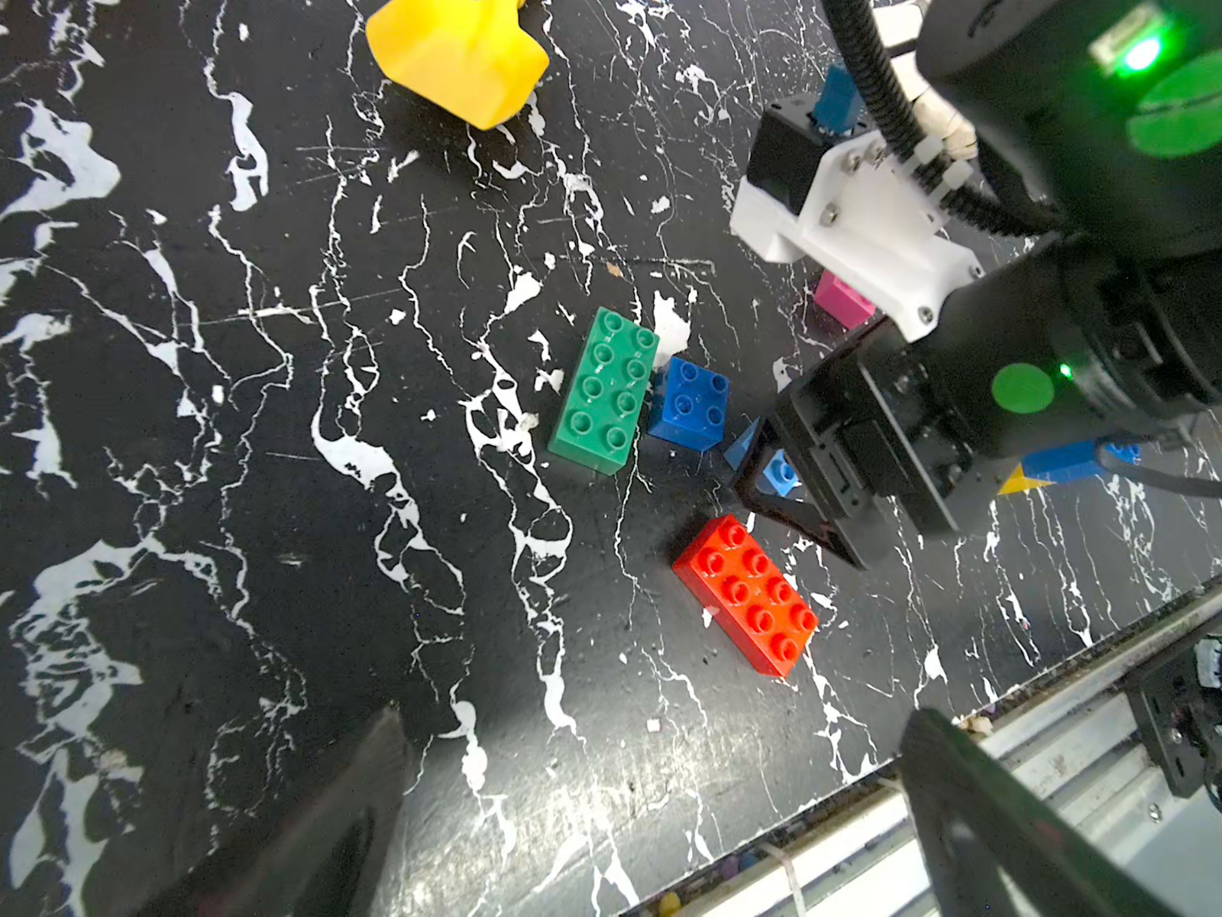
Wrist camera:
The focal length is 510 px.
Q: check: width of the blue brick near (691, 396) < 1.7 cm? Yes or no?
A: No.
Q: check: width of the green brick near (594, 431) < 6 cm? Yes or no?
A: Yes.
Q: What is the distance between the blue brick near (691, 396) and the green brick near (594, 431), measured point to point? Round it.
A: 5 cm.
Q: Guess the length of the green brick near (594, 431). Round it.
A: 6 cm.
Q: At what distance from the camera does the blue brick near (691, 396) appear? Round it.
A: 24 cm.
